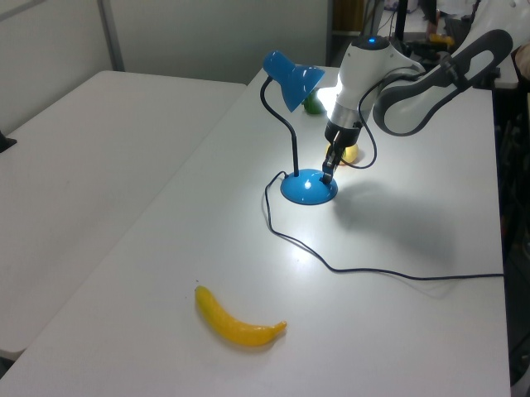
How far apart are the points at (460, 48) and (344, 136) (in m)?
0.296
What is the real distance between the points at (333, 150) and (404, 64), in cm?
23.5
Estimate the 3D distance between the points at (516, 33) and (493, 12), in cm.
5.0
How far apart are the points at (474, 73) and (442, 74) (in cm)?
5.1
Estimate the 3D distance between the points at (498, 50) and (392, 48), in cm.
19.4
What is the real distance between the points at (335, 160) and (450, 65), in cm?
33.9
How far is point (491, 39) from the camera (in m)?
0.828
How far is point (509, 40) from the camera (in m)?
0.831
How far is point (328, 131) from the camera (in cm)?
108.9
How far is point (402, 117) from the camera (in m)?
0.908
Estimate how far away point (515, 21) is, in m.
0.826
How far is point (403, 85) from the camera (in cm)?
91.3
